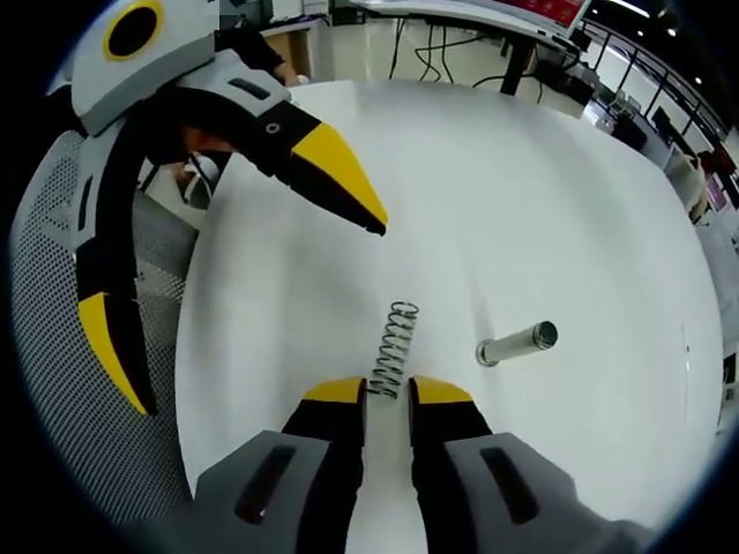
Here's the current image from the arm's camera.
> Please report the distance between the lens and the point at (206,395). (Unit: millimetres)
About 111 millimetres.
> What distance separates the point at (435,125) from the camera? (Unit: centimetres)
I'd estimate 23.0 centimetres.
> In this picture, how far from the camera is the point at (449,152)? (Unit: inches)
That's 8.2 inches.
